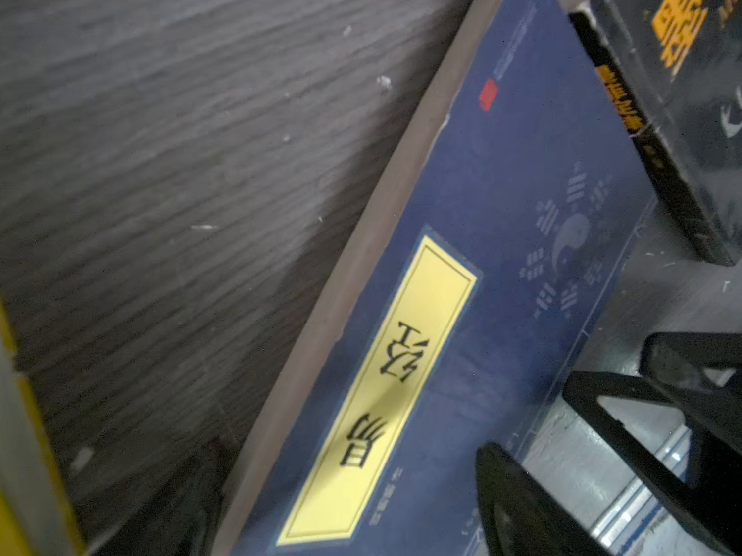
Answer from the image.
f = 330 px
planar TCP move to the yellow label seen at [435, 291]: 3 cm right; 4 cm up.
forward gap from the gripper tips along the tool axis to the yellow label seen at [435, 291]: 3 cm.
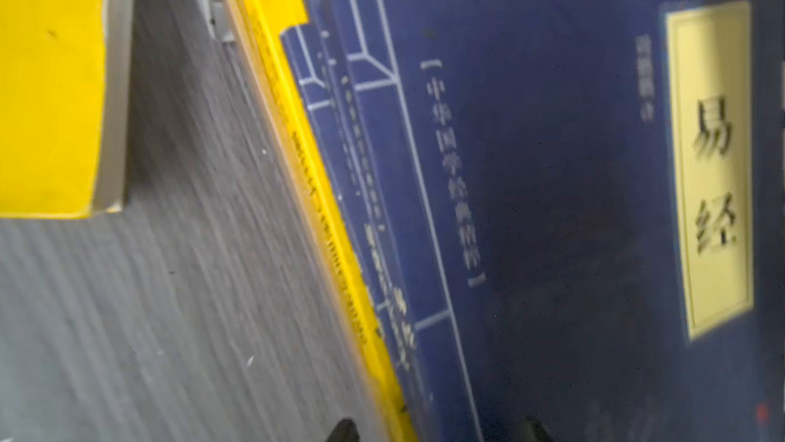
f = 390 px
planar TCP move to the yellow label seen at [708, 31]: 8 cm right; 8 cm up.
forward gap from the gripper tips along the tool axis to the yellow label seen at [708, 31]: 6 cm.
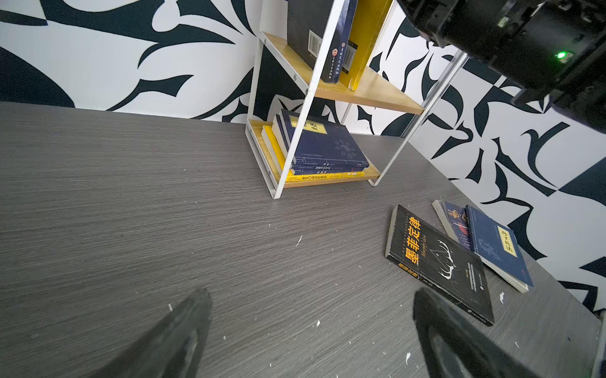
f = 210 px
planar TCP move to the yellow book seen at [360, 57]: 8 cm right; 10 cm up.
forward gap from the gripper tips along the tool axis to the yellow book seen at [360, 57]: 30 cm.
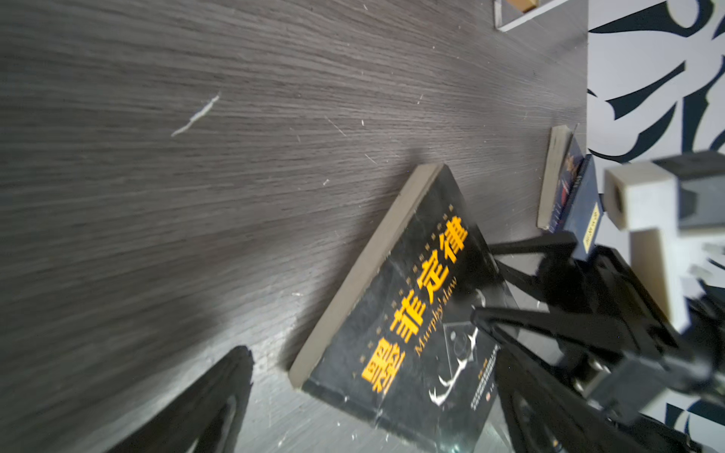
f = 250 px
forward gap from the gripper tips along the tool axis to the black book seen at [396, 359]: 4 cm.
